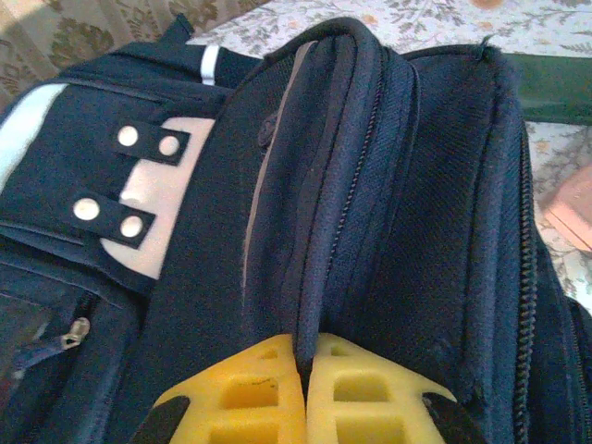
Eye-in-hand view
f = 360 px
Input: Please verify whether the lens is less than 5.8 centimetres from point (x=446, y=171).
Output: No.
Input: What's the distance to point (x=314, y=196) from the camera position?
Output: About 9.1 centimetres.
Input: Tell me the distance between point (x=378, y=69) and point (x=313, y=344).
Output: About 7.2 centimetres.
